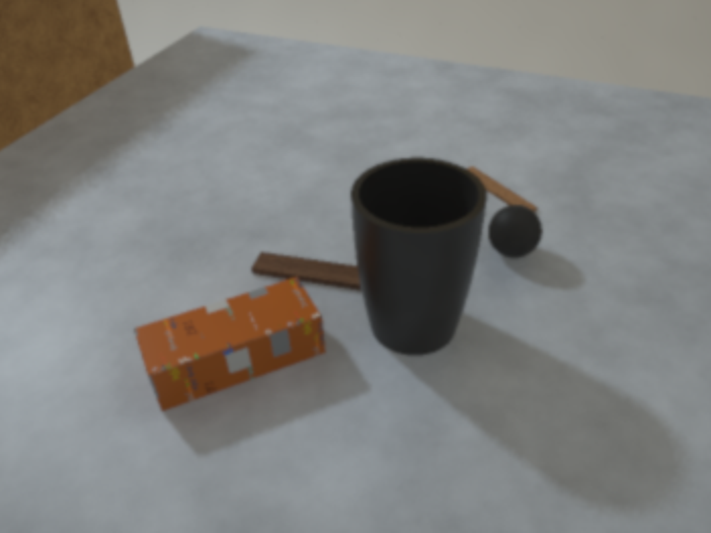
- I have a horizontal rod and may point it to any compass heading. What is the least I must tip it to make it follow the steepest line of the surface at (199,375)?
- approximately 90°
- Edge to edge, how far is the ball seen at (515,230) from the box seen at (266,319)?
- approximately 15 centimetres
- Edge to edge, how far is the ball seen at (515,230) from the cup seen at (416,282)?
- approximately 6 centimetres
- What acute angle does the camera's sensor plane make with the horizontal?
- approximately 51°
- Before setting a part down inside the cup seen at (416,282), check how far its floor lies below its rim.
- approximately 10 centimetres
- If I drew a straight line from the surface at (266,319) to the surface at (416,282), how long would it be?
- approximately 10 centimetres
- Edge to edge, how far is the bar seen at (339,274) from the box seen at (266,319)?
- approximately 3 centimetres
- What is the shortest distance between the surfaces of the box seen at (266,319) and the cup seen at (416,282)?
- approximately 3 centimetres
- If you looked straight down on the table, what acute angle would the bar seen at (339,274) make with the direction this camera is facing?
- approximately 73°
